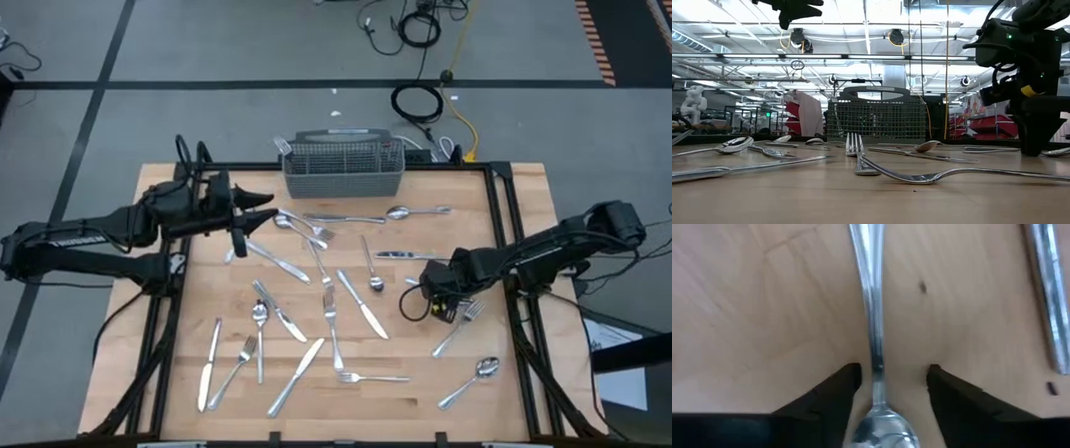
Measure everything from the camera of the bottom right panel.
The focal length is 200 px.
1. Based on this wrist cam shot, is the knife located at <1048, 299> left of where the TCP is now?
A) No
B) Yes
A) No
